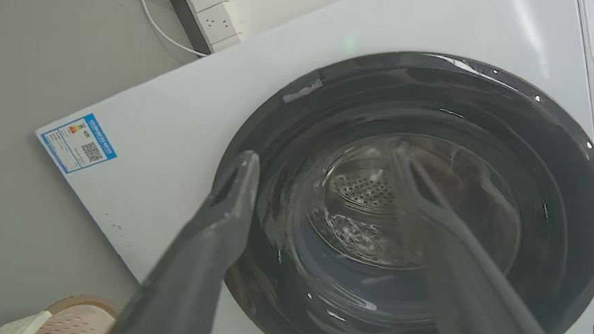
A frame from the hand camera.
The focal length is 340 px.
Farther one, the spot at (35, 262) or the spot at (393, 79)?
The spot at (35, 262).
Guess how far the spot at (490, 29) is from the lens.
Roughly 320 mm.
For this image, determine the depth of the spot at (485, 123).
Roughly 340 mm.
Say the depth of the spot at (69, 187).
Roughly 579 mm.
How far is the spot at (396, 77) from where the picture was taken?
Roughly 340 mm.
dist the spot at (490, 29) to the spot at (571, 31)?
Roughly 87 mm.
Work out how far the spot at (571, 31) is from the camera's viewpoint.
Roughly 311 mm.
